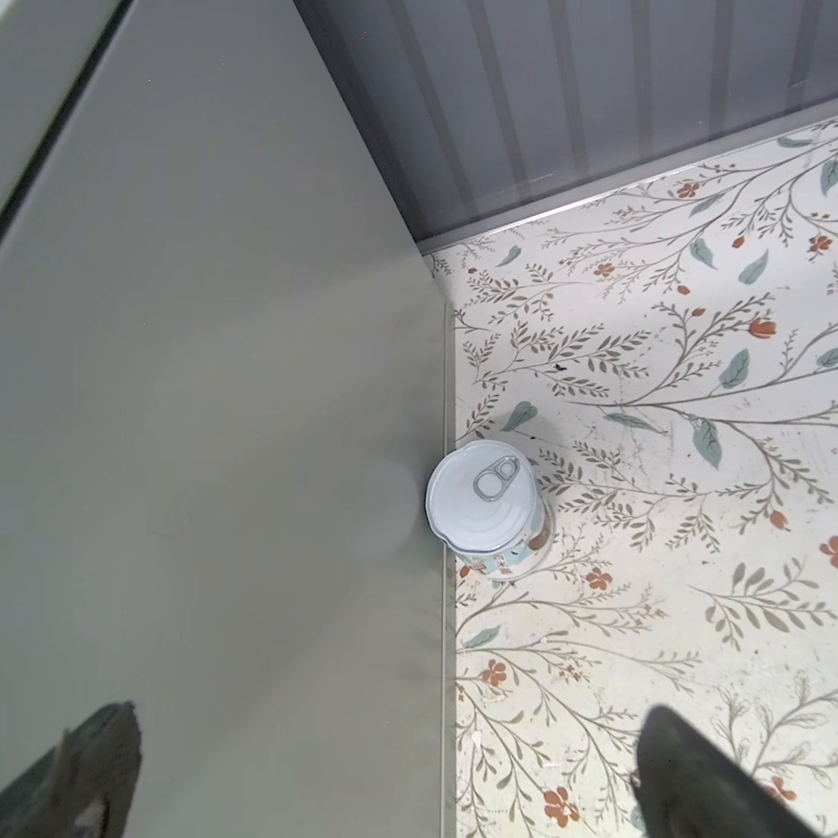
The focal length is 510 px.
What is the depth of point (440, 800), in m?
0.308
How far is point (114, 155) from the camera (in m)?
0.158
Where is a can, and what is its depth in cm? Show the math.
Location: (491, 516)
Opposite edges: (460, 449), (517, 577)
Size in pixels = sqrt((517 - 460)^2 + (577 - 449)^2) = 140 px
Real size: about 9.2 cm
Depth = focal length * real size / size in pixels = 510 * 9.2 / 140 = 33.5 cm
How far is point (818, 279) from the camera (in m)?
0.354
